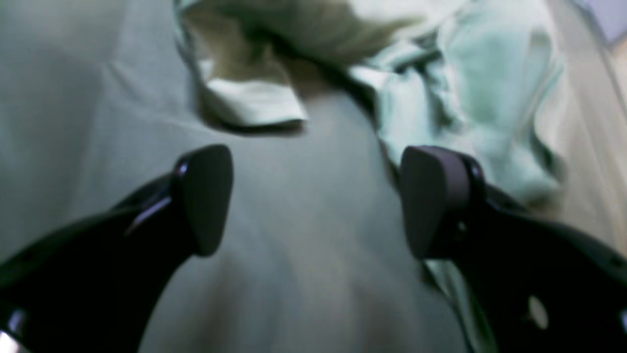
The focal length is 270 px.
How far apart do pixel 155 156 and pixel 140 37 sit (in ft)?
0.304

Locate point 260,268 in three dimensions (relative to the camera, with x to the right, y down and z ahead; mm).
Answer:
(-33, 51, 151)

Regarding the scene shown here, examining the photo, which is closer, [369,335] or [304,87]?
[369,335]

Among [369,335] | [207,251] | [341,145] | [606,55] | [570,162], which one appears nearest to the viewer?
[207,251]

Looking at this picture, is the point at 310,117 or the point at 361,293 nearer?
the point at 361,293

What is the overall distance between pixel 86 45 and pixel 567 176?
1.376 feet

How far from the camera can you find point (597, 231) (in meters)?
0.248

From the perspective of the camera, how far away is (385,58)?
21.6 cm

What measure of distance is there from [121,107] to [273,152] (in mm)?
97

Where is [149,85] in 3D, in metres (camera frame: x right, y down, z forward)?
(-0.111, -0.062, 0.173)

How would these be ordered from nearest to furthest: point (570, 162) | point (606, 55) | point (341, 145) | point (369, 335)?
point (369, 335) < point (341, 145) < point (570, 162) < point (606, 55)

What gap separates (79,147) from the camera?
0.149 m

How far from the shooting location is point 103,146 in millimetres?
152

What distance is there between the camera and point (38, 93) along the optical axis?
153mm

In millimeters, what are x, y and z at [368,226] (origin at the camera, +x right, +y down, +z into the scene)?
(33, 31, 175)

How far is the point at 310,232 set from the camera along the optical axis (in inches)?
6.48

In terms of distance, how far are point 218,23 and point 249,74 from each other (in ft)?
0.113

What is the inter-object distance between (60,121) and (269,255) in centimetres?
14.3

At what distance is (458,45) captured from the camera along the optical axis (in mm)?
215

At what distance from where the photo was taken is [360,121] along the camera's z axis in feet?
0.669

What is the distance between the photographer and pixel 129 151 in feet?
0.509

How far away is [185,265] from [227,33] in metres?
0.145

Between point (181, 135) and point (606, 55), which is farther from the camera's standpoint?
point (606, 55)
